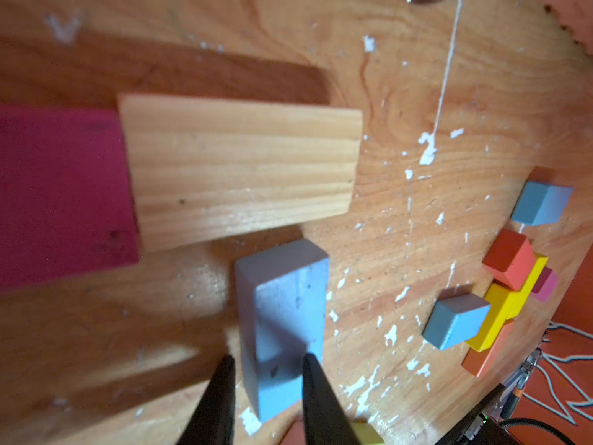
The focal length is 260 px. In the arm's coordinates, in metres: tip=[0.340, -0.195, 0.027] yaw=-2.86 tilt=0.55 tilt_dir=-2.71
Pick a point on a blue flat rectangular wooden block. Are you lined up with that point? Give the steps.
Blue flat rectangular wooden block: at (284, 314)
Going straight down, the gripper lands at: (268, 367)
Error right in the picture ≈ 0.002 m
Error up in the picture ≈ 0.026 m
Picture right, in the arm's axes = (cos(yaw), sin(yaw)) = (cos(-2.86), sin(-2.86)) = (-0.961, -0.278)
Picture up, in the arm's axes = (-sin(yaw), cos(yaw)) = (0.278, -0.961)
Move = error right × picture right + error up × picture up = 0.002 × (-0.961, -0.278) + 0.026 × (0.278, -0.961) = (0.005, -0.026) m
New position = tip + move = (0.340, -0.195) + (0.005, -0.026) = (0.345, -0.221) m
Distance to move = √(0.005² + (-0.026)²) = 0.026 m
Lined up (within 0.02 m)? 0.026 ≥ 0.02, so no
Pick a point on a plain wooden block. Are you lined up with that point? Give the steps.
Plain wooden block: at (238, 170)
Going straight down, the gripper lands at: (268, 367)
Error right in the picture ≈ -0.011 m
Error up in the picture ≈ 0.071 m
Picture right, in the arm's axes = (cos(yaw), sin(yaw)) = (cos(-2.86), sin(-2.86)) = (-0.961, -0.278)
Picture up, in the arm's axes = (-sin(yaw), cos(yaw)) = (0.278, -0.961)
Move = error right × picture right + error up × picture up = -0.011 × (-0.961, -0.278) + 0.071 × (0.278, -0.961) = (0.030, -0.065) m
New position = tip + move = (0.340, -0.195) + (0.030, -0.065) = (0.370, -0.260) m
Distance to move = √(0.030² + (-0.065)²) = 0.072 m
Lined up (within 0.02 m)? 0.072 ≥ 0.02, so no
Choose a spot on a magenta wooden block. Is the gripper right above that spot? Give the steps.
Magenta wooden block: at (8, 198)
Going straight down, the gripper lands at: (268, 367)
Error right in the picture ≈ -0.049 m
Error up in the picture ≈ 0.070 m
Picture right, in the arm's axes = (cos(yaw), sin(yaw)) = (cos(-2.86), sin(-2.86)) = (-0.961, -0.278)
Picture up, in the arm's axes = (-sin(yaw), cos(yaw)) = (0.278, -0.961)
Move = error right × picture right + error up × picture up = -0.049 × (-0.961, -0.278) + 0.070 × (0.278, -0.961) = (0.067, -0.054) m
New position = tip + move = (0.340, -0.195) + (0.067, -0.054) = (0.407, -0.249) m
Distance to move = √(0.067² + (-0.054)²) = 0.086 m
Lined up (within 0.02 m)? 0.086 ≥ 0.02, so no
